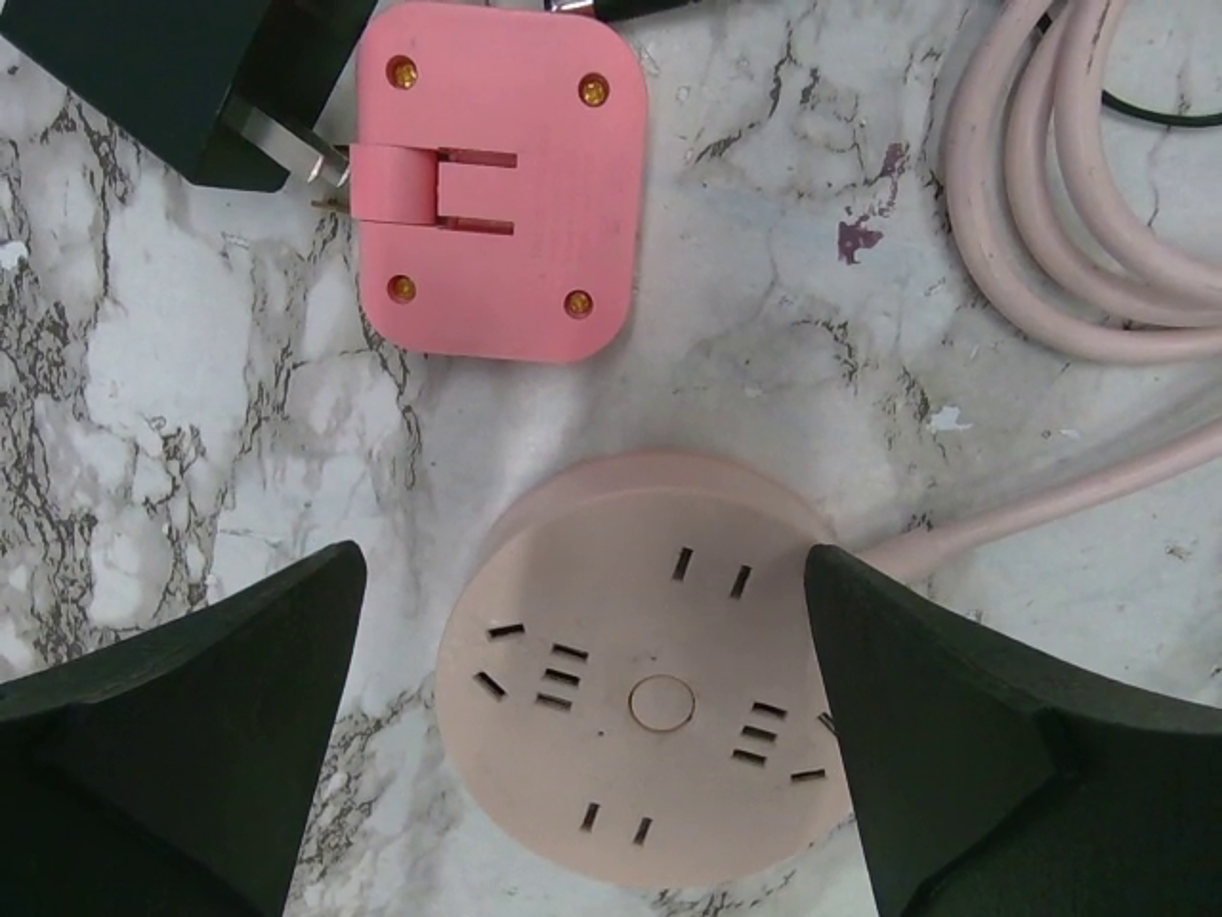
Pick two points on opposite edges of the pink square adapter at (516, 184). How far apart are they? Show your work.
Actual size ≈ 5.7 cm
Opposite edges: (351, 171), (641, 194)
Size in pixels = √((641 - 351)² + (194 - 171)²) = 291 px
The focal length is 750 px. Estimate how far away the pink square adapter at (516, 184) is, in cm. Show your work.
Distance = focal length × actual size / size in pixels = 750 × 5.7 / 291 = 14.7 cm
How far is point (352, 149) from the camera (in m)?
0.146
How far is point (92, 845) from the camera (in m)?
0.073
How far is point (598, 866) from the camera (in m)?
0.181
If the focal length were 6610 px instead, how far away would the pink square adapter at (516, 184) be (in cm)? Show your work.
Distance = focal length × actual size / size in pixels = 6610 × 5.7 / 291 = 129.5 cm
